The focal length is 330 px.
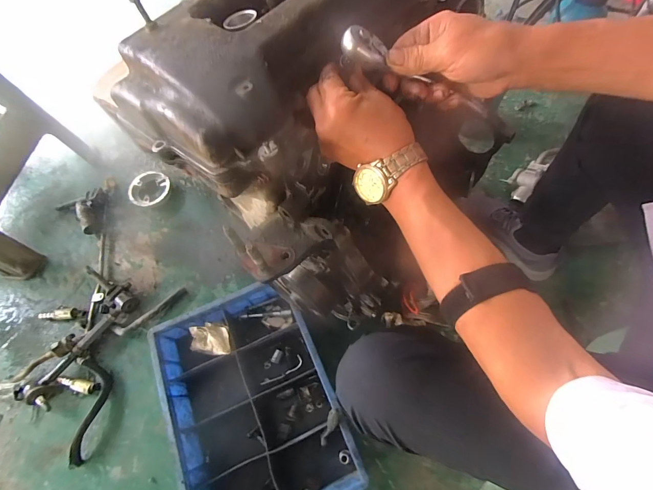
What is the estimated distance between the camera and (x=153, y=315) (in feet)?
2.616

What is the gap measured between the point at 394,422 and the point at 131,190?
0.935 meters

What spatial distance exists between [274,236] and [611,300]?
82.2cm

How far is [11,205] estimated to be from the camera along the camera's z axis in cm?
96.9

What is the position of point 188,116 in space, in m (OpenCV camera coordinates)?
(-0.117, -0.109, 0.277)

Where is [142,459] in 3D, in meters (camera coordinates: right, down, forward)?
(-0.384, 0.446, 0.683)

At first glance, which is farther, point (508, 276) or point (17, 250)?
point (17, 250)

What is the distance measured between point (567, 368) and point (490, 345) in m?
0.047

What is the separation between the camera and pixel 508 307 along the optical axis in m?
0.246

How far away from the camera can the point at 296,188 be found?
35.7 centimetres

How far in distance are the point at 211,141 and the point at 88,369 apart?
74.5cm

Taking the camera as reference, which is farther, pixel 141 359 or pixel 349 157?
pixel 141 359

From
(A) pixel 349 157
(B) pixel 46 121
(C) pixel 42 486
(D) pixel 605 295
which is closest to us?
(A) pixel 349 157

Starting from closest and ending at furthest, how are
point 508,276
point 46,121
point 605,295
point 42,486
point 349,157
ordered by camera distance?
point 508,276 → point 349,157 → point 42,486 → point 605,295 → point 46,121

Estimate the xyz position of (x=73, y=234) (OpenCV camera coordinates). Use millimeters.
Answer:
(-698, -30, 901)

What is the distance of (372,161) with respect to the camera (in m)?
0.303

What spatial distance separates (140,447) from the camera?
0.693m

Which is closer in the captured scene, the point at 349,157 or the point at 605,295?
the point at 349,157

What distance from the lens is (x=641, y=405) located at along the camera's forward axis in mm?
179

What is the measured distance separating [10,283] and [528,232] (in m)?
1.286

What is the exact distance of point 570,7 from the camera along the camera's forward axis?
872 mm

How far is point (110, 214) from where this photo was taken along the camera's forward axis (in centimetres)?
92.3

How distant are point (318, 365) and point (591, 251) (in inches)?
27.89
